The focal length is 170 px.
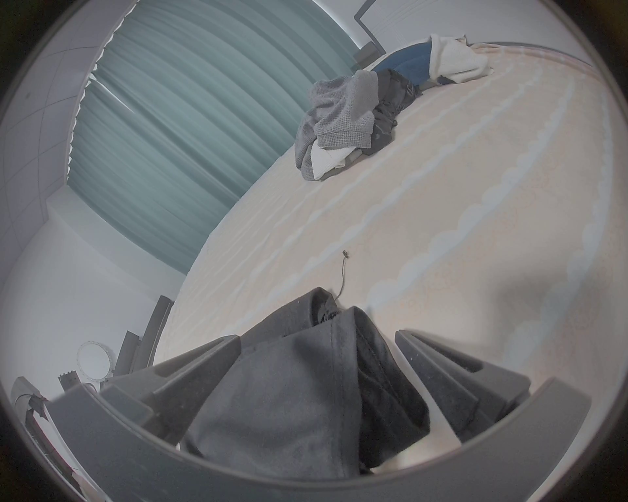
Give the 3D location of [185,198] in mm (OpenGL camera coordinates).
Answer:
(-1345, 555, -1476)

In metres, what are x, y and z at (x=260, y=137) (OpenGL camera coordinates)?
(-0.444, 0.965, -1.232)

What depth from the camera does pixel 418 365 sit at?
63 mm

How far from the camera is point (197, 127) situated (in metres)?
1.073

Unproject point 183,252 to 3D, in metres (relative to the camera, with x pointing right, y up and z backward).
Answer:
(-1.738, -0.017, -1.942)

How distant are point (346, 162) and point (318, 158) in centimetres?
5.3

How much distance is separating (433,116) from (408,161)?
12.4 cm

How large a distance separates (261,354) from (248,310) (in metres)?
0.099

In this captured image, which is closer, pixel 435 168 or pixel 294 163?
pixel 435 168

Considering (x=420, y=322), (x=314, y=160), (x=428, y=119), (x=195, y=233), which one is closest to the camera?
(x=420, y=322)

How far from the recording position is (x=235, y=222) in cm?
73.6

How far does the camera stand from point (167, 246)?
1838 mm

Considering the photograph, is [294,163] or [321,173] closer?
[321,173]

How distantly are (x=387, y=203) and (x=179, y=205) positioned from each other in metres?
2.087

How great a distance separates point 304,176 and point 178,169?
1.707 meters

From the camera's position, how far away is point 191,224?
1.694m

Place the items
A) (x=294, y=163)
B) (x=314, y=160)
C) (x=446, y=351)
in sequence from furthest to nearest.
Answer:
(x=294, y=163)
(x=314, y=160)
(x=446, y=351)

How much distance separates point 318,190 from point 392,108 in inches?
9.17

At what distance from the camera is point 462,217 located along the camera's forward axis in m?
0.096

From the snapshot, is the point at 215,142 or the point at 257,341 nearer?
the point at 257,341

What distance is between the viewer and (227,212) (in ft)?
5.456

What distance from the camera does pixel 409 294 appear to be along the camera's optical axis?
9.9cm

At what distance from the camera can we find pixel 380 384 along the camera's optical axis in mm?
72
